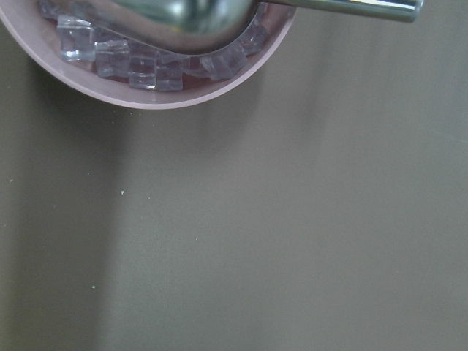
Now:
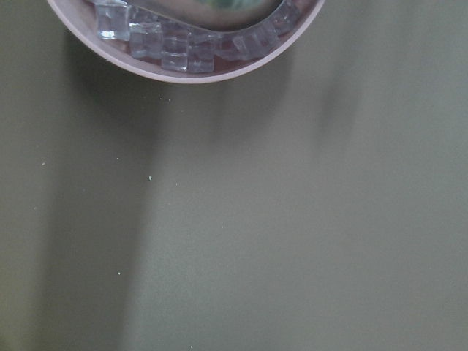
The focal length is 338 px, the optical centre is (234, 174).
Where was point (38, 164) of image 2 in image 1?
[5, 180]
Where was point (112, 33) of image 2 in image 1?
[76, 52]
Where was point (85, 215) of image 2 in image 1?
[57, 230]
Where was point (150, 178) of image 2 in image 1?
[122, 192]
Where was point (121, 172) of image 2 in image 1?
[91, 187]
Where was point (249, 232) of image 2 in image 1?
[223, 243]
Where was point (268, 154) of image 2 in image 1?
[240, 166]
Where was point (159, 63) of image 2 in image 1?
[127, 82]
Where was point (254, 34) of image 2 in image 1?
[221, 56]
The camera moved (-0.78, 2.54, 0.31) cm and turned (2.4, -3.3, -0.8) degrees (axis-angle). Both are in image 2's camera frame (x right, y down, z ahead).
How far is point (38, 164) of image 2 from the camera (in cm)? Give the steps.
In image 1: (5, 180)
Lens distortion: small
Without the rotation = (5, 180) rotated by (-2.4, 3.3, 0.8) degrees = (32, 191)
Shift in y = 191 - 164 = 27 px
Pixels from centre = 191 - 174 = 17 px
Depth = (focal length × move down - pixels from centre × move ahead) / shift = (338 × 2.54 - 17 × 0.31) / 27 = (858.52 - 5.27) / 27 = 853.25 / 27 = 31.6 cm
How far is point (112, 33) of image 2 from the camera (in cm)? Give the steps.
In image 1: (76, 52)
Lens distortion: small
Without the rotation = (76, 52) rotated by (-2.4, 3.3, 0.8) degrees = (103, 69)
Shift in y = 69 - 33 = 36 px
Pixels from centre = 69 - 174 = -105 px
Depth = (focal length × move down - pixels from centre × move ahead) / shift = (338 × 2.54 - (-105) × 0.31) / 36 = (858.52 - (-32.55)) / 36 = 891.07 / 36 = 24.8 cm
